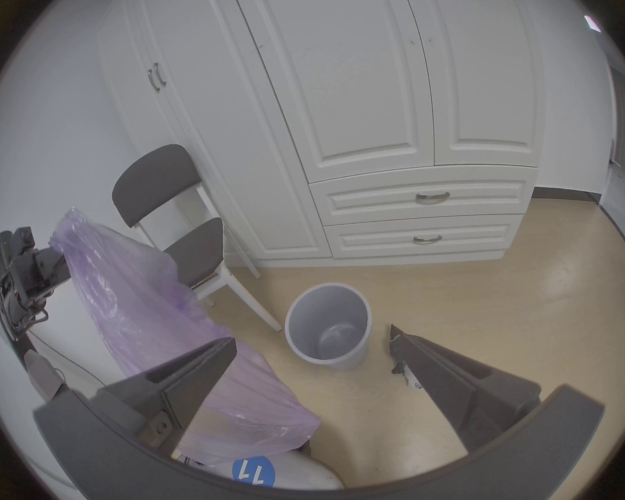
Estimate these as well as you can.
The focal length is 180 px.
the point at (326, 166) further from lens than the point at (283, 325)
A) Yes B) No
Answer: B
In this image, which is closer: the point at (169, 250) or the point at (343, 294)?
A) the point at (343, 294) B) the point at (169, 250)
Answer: A
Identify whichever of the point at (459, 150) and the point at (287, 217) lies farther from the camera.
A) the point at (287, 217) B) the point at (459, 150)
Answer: A
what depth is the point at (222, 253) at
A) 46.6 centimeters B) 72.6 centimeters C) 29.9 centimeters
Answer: A
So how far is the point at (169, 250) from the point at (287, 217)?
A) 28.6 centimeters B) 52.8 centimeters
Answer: B
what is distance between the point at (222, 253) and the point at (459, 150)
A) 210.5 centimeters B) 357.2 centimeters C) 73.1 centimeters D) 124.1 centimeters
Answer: C
